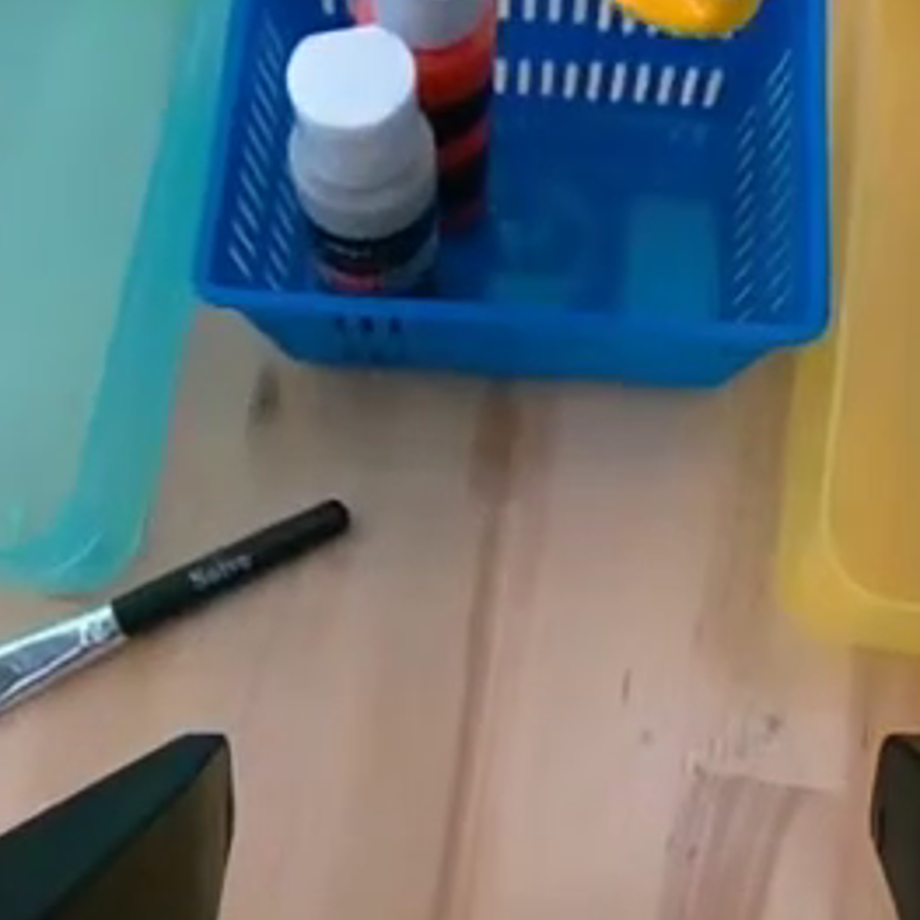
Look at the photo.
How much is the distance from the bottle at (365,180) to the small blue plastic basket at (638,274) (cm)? Around 11.2 cm.
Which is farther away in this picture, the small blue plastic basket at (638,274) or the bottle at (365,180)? Farther: the small blue plastic basket
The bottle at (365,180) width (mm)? Around 32 mm across.
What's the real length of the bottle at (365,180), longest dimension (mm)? It's 62 mm long.
